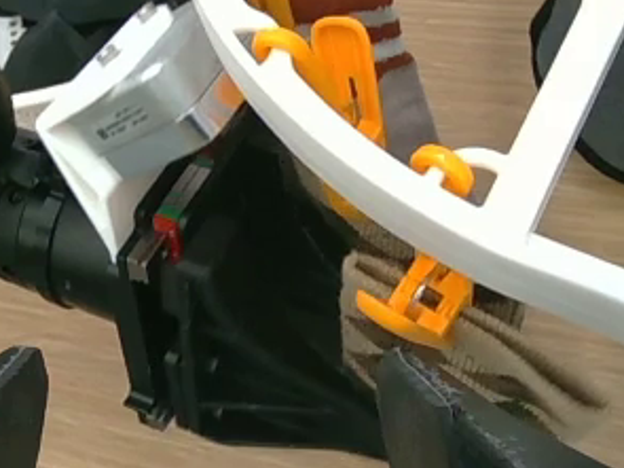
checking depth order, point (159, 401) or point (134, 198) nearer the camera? Point (134, 198)
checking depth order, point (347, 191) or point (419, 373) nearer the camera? Point (419, 373)
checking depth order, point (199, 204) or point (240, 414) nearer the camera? Point (199, 204)
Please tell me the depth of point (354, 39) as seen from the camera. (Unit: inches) 8.3 inches
